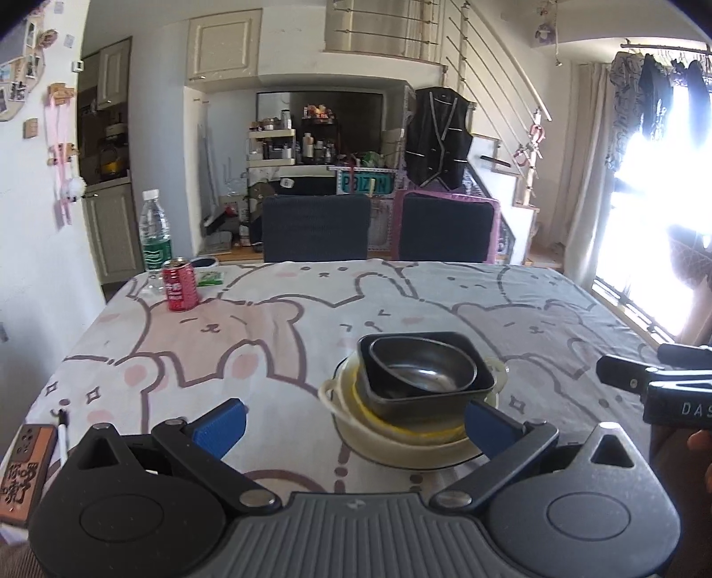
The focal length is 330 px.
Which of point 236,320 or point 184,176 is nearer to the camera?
point 236,320

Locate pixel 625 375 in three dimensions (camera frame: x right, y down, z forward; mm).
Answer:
(164, 30, 151)

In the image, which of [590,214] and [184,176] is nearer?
[184,176]

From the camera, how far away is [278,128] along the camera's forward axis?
1966mm

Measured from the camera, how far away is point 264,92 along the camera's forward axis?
79.52 inches

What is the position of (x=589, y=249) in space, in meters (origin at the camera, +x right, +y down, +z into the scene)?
(2.146, -0.696, 2.436)

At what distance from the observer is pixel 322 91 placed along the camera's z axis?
6.851 ft

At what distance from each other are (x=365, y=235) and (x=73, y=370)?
1.04 m

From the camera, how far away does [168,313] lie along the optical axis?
23.09 inches

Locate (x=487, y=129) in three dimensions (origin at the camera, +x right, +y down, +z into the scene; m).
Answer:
(0.957, -1.412, 1.961)

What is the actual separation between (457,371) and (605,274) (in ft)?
10.63

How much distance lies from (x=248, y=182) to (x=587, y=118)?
314.5 cm

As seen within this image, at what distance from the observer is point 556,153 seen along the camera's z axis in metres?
2.52

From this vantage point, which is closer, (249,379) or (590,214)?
(249,379)

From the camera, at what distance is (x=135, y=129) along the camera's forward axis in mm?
1615

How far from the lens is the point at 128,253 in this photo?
2.10 meters

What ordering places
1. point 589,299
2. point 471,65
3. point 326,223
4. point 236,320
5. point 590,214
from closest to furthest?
1. point 236,320
2. point 589,299
3. point 326,223
4. point 471,65
5. point 590,214

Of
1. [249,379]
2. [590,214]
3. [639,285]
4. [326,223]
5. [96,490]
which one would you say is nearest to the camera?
[96,490]

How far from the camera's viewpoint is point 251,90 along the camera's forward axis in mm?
2030

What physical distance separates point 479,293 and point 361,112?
2218 millimetres

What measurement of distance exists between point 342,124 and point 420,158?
0.75 metres

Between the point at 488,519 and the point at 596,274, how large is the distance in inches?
134.15

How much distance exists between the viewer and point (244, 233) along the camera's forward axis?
2.34 meters
